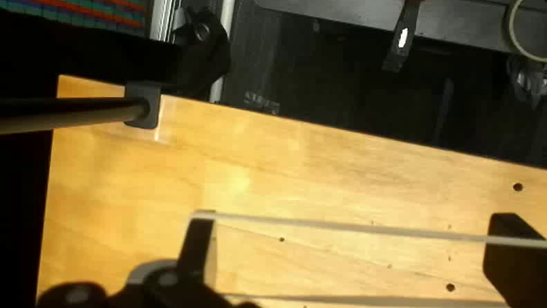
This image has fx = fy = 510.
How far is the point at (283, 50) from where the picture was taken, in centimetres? roughly 147.5 centimetres
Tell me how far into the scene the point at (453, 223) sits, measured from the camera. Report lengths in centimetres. roughly 58.3 centimetres
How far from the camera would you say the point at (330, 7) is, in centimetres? roughly 62.0 centimetres
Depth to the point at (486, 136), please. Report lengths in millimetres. roughly 1368 millimetres
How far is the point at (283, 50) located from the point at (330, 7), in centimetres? roughly 86.5 centimetres
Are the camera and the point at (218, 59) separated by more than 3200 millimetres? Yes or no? no
